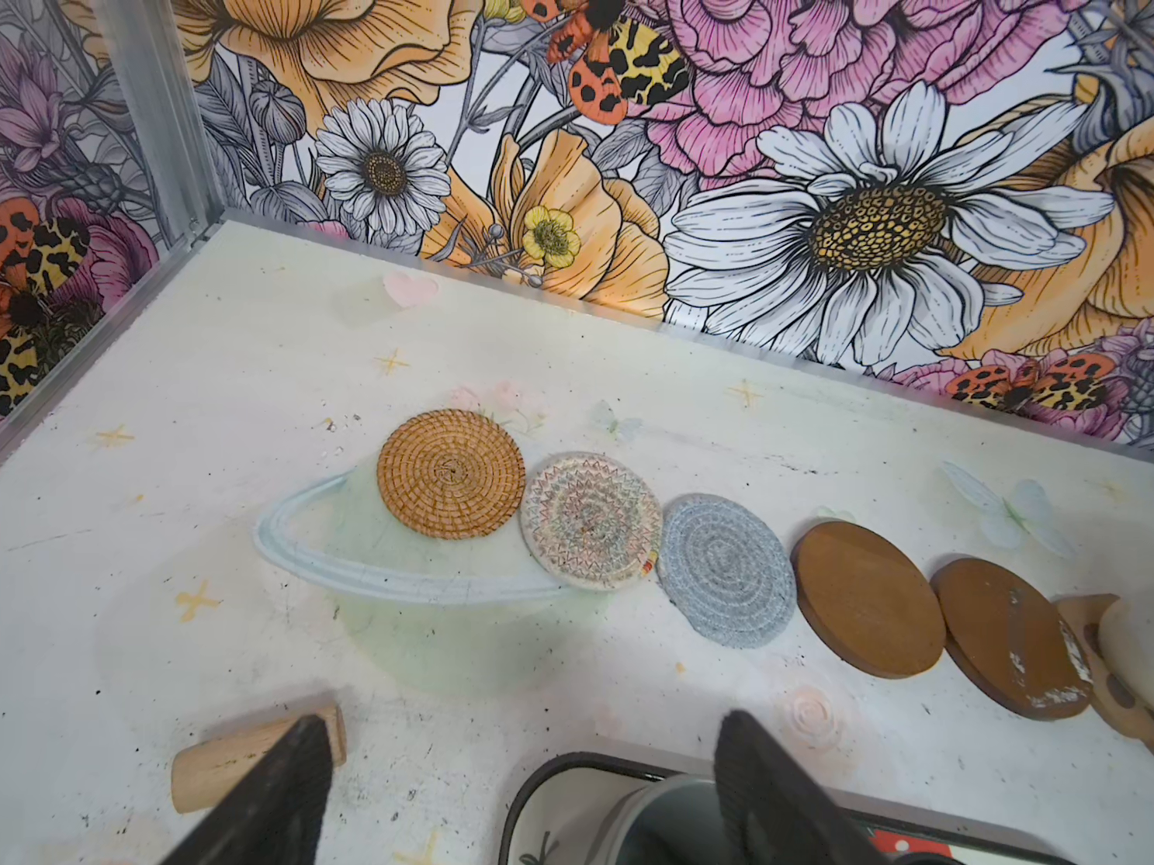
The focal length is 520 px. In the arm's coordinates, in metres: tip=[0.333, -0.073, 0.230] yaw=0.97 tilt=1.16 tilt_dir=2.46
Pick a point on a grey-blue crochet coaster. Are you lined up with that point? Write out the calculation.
Grey-blue crochet coaster: pixel (724, 560)
Where the gripper would land, going straight down: (442, 853)
Gap right in the picture ≈ 0.188 m
Gap up in the picture ≈ 0.161 m
Picture right, in the arm's axes = (cos(yaw), sin(yaw)) = (cos(0.97), sin(0.97)) = (0.565, 0.825)
Picture up, in the arm's axes = (-sin(yaw), cos(yaw)) = (-0.825, 0.565)
Move = gap right × picture right + gap up × picture up = 0.188 × (0.565, 0.825) + 0.161 × (-0.825, 0.565) = (-0.027, 0.246) m
Target = tip + move = (0.333, -0.073) + (-0.027, 0.246) = (0.306, 0.173) m
Distance to move = √((-0.027)² + 0.246²) = 0.247 m
Lined up (within 0.02 m)? 0.247 ≥ 0.02, so no
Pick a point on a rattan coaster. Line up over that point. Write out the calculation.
Rattan coaster: pixel (449, 473)
Where the gripper would land, going straight down: (442, 853)
Gap right in the picture ≈ -0.015 m
Gap up in the picture ≈ 0.209 m
Picture right, in the arm's axes = (cos(yaw), sin(yaw)) = (cos(0.97), sin(0.97)) = (0.565, 0.825)
Picture up, in the arm's axes = (-sin(yaw), cos(yaw)) = (-0.825, 0.565)
Move = gap right × picture right + gap up × picture up = -0.015 × (0.565, 0.825) + 0.209 × (-0.825, 0.565) = (-0.181, 0.106) m
Target = tip + move = (0.333, -0.073) + (-0.181, 0.106) = (0.152, 0.033) m
Distance to move = √((-0.181)² + 0.106²) = 0.210 m
Already lined up (within 0.02 m)? 0.210 ≥ 0.02, so no
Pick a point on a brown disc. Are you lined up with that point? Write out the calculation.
Brown disc: pixel (868, 603)
Where the gripper would land, going straight down: (442, 853)
Gap right in the picture ≈ 0.291 m
Gap up in the picture ≈ 0.135 m
Picture right, in the arm's axes = (cos(yaw), sin(yaw)) = (cos(0.97), sin(0.97)) = (0.565, 0.825)
Picture up, in the arm's axes = (-sin(yaw), cos(yaw)) = (-0.825, 0.565)
Move = gap right × picture right + gap up × picture up = 0.291 × (0.565, 0.825) + 0.135 × (-0.825, 0.565) = (0.053, 0.316) m
Target = tip + move = (0.333, -0.073) + (0.053, 0.316) = (0.386, 0.243) m
Distance to move = √(0.053² + 0.316²) = 0.320 m
Lined up (within 0.02 m)? 0.320 ≥ 0.02, so no
